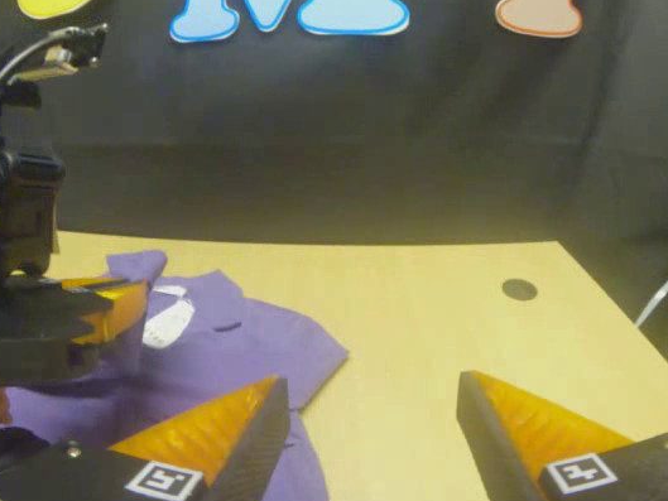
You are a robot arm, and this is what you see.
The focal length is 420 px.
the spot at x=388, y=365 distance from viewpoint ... 40.1 centimetres.
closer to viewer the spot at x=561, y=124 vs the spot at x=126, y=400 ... The spot at x=126, y=400.
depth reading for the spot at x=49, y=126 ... 56.1 centimetres.
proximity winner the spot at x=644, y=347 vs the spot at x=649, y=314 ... The spot at x=644, y=347.
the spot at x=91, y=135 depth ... 56.6 centimetres.
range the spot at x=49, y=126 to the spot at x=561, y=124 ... 86.0 centimetres.
